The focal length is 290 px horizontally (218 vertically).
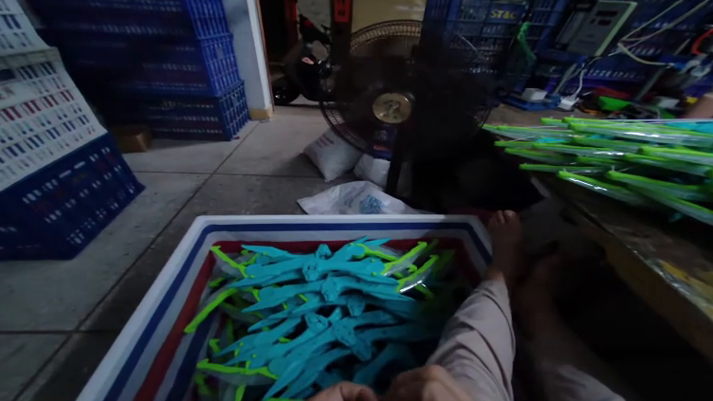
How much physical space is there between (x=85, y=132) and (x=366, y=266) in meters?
1.382

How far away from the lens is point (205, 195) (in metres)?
1.589

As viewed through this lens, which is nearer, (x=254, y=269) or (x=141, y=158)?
(x=254, y=269)

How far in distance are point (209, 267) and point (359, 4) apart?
213.66 inches

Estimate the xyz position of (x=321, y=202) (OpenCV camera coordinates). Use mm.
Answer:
(-179, 10, 1509)

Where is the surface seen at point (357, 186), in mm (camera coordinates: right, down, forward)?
(7, -89, 1445)

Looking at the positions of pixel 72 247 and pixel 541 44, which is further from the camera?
pixel 72 247

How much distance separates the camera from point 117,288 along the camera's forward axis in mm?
1117

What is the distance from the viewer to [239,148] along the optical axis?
2230mm

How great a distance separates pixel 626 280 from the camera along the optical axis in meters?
0.461

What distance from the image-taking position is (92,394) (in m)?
0.481

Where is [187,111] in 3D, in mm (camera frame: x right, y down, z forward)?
(-1216, -851, 2140)

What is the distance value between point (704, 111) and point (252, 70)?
261.8cm

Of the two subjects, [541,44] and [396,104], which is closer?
[396,104]

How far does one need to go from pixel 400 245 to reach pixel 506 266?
0.371m

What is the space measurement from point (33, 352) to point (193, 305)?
61.2 centimetres

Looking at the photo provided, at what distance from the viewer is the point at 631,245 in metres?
0.446

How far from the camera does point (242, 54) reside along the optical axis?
2.165 metres

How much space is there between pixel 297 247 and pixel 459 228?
0.517 metres

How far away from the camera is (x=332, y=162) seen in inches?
68.46

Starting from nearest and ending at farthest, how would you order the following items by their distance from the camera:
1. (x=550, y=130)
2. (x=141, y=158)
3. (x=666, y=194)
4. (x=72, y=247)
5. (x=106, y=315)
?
(x=666, y=194), (x=550, y=130), (x=106, y=315), (x=72, y=247), (x=141, y=158)

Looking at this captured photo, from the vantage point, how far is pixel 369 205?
48.54 inches

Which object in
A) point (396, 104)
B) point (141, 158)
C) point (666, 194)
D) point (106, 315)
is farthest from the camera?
point (141, 158)
